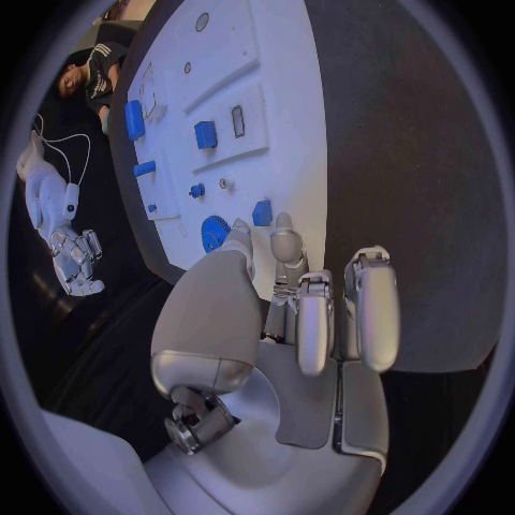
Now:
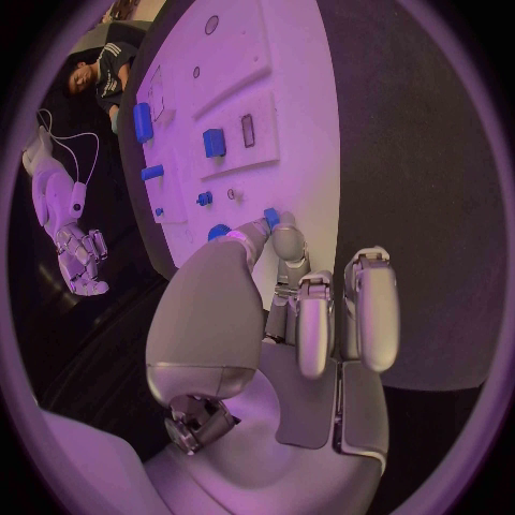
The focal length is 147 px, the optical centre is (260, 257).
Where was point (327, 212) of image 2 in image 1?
[316, 197]
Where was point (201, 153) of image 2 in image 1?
[192, 146]
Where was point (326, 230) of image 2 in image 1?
[316, 214]
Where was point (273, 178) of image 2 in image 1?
[263, 166]
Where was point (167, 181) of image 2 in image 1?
[160, 177]
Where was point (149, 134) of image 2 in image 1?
[141, 131]
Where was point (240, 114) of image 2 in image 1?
[230, 106]
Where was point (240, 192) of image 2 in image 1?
[232, 182]
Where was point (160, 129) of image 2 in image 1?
[151, 125]
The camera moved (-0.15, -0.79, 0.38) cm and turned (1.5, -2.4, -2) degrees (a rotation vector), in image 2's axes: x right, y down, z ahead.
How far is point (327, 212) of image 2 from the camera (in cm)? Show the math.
In image 1: (316, 197)
Lens distortion: too large to triangulate
Depth ≈ 12.3 cm
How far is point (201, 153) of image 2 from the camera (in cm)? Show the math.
In image 1: (192, 146)
Lens distortion: too large to triangulate
Depth ≈ 16.0 cm
